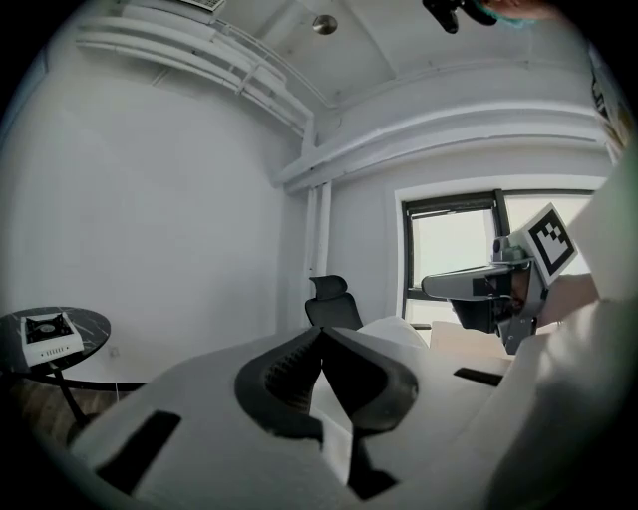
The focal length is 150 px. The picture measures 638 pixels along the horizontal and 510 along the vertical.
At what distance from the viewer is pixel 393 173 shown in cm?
125.6

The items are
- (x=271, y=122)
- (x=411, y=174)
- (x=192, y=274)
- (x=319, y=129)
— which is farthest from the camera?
(x=319, y=129)

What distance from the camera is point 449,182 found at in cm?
96.2

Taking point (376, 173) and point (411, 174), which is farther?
point (376, 173)

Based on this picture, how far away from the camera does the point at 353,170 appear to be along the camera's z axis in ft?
4.14

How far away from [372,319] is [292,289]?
100.8 centimetres

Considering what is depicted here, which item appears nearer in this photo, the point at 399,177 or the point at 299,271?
the point at 399,177

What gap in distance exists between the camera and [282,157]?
172.6cm

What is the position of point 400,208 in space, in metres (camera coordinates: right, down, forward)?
(0.795, -0.441, 1.346)

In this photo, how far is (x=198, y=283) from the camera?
1038 millimetres

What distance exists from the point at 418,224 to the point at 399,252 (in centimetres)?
47.9

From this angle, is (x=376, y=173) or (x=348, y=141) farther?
(x=376, y=173)

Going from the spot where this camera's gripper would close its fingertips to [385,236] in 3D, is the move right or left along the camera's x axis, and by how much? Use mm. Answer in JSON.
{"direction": "right", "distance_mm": 572}

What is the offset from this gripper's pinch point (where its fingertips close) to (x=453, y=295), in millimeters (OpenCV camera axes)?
(147, -4, 28)

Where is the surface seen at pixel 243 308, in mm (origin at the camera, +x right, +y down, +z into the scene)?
(-741, 541, 1337)

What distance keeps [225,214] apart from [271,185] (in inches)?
25.65

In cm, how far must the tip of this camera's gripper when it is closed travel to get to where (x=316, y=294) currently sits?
82.3

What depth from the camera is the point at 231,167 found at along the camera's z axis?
124.4cm

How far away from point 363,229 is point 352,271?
1.359ft

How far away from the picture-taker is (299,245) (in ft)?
6.35

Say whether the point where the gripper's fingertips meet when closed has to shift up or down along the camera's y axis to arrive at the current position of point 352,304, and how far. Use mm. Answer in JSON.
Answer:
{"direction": "down", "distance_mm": 361}

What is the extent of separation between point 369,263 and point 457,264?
0.86 meters

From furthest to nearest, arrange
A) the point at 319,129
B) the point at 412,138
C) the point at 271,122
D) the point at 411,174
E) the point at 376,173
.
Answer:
the point at 319,129
the point at 271,122
the point at 376,173
the point at 411,174
the point at 412,138

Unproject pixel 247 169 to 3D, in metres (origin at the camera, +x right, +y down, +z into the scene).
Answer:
(-0.752, -0.880, 1.376)

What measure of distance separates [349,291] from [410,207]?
106.6cm

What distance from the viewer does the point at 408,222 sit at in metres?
1.39

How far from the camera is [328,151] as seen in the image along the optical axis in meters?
1.08
